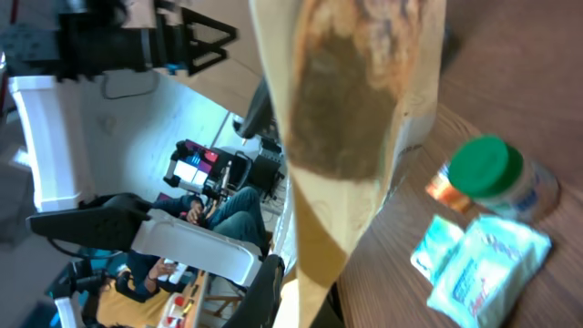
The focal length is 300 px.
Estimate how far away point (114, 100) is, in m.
3.456
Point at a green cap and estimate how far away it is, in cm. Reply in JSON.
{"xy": [486, 162], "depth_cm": 28.9}
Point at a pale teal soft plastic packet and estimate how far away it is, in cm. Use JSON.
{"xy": [495, 263], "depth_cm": 29.5}
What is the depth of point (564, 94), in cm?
33.9
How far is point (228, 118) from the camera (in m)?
3.597
